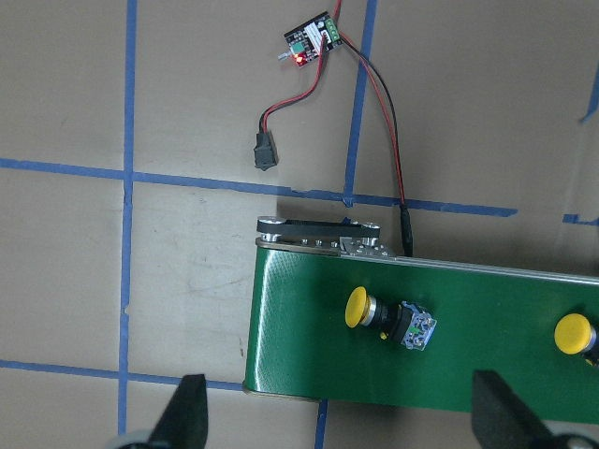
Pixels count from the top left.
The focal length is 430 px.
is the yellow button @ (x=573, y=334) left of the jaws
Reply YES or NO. NO
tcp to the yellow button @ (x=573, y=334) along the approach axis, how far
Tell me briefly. 24.4 centimeters along the approach axis.
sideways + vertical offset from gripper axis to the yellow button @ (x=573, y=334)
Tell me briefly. The gripper should go 24.2 centimeters right and 7.3 centimeters down.
